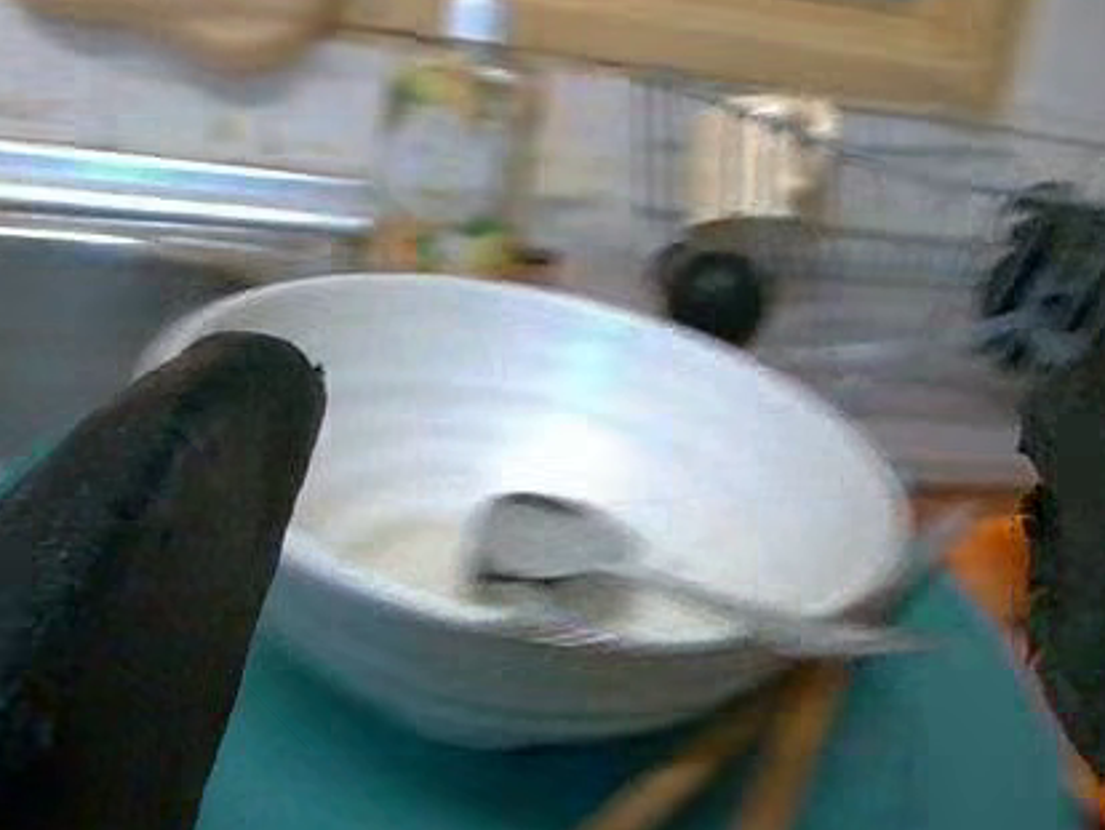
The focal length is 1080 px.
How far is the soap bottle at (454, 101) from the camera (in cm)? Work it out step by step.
True size ≈ 7.3 cm
Edge pixels: (389, 94), (538, 111)
Size in pixels = √((538 − 389)² + (111 − 94)²) = 150 px
Distance from the camera = focal length × true size ÷ size in pixels = 1080 × 7.3 ÷ 150 = 52.6 cm
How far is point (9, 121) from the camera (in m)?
0.588
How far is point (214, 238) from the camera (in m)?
0.556
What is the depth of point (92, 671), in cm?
6.1
